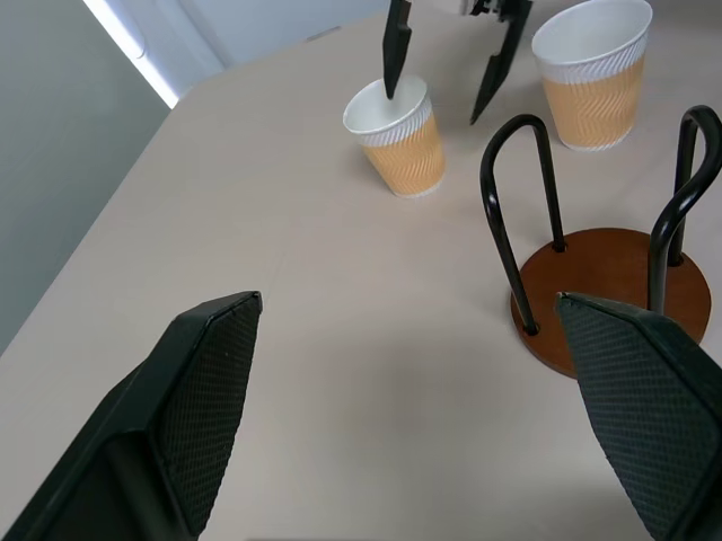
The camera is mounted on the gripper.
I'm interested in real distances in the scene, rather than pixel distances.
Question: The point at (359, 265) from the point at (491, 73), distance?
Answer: ~178 mm

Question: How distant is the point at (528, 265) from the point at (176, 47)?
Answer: It comes to 917 mm.

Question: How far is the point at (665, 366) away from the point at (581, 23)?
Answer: I get 334 mm.

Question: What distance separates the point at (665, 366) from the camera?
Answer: Close to 67 mm.

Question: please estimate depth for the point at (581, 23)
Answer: Around 315 mm.

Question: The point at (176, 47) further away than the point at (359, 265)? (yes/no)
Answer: yes

